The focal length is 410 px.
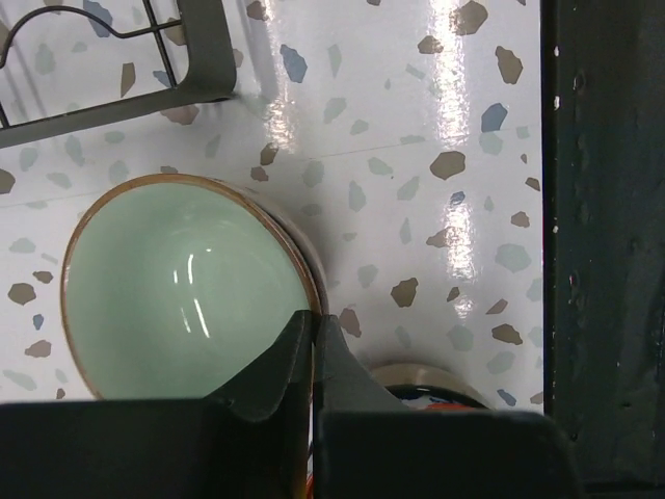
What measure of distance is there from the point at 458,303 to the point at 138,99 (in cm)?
19.4

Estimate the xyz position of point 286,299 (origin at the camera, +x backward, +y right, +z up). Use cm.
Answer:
(-18.8, -2.4, -2.2)

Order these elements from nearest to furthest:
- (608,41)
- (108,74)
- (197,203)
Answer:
1. (197,203)
2. (608,41)
3. (108,74)

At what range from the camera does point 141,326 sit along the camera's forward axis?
186mm

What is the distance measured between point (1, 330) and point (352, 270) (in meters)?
0.237

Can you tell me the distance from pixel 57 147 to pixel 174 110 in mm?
73

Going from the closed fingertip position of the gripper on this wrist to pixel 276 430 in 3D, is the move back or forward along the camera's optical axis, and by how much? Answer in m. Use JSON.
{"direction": "back", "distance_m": 0.096}

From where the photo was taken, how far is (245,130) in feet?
0.718

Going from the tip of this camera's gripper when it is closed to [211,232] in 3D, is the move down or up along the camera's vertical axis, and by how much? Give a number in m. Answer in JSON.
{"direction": "up", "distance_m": 0.034}

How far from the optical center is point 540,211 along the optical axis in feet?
0.734

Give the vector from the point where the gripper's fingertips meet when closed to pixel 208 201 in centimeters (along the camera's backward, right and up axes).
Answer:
(-2.5, -4.8, 4.6)

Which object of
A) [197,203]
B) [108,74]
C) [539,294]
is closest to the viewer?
[197,203]

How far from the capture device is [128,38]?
208mm

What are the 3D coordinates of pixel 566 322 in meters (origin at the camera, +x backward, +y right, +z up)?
(-0.240, 0.136, -0.042)

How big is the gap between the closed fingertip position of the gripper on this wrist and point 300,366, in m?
0.055

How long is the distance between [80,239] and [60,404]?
0.152 metres

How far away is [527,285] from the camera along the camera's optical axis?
0.237 m

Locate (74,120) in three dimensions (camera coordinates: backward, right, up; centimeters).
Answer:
(-15.5, -10.2, 5.1)

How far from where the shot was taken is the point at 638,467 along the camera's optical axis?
0.878 feet

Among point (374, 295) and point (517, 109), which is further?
point (374, 295)

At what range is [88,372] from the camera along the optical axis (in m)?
0.170

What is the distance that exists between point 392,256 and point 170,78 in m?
0.154

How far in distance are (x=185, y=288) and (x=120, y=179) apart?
8.7 centimetres

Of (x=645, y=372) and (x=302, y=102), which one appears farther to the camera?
(x=645, y=372)

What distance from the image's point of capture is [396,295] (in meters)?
0.244

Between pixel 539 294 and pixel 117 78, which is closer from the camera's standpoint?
pixel 117 78

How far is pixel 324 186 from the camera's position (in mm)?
226
